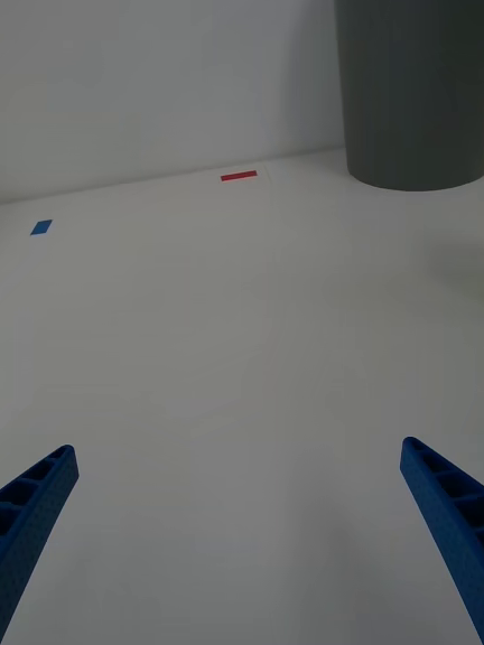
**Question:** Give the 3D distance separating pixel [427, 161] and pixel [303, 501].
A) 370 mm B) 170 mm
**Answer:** A

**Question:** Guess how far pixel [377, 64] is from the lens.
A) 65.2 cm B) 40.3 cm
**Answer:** B

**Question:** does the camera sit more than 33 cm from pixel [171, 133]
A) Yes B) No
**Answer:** A

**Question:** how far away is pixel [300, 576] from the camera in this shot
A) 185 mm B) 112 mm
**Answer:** A

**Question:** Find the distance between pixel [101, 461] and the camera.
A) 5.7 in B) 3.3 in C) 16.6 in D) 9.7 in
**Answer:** D

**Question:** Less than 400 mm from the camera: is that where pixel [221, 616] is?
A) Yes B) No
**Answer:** A

